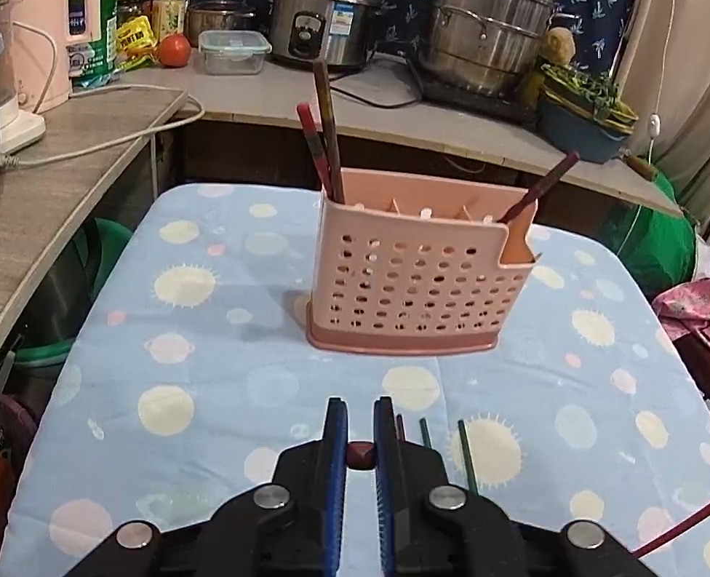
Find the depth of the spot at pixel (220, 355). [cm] 36.4 cm
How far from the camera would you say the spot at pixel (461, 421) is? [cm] 35.0 cm
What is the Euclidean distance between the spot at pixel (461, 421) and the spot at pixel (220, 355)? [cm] 20.9 cm
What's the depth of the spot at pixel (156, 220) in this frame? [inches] 19.3 in
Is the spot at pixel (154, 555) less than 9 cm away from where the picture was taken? yes
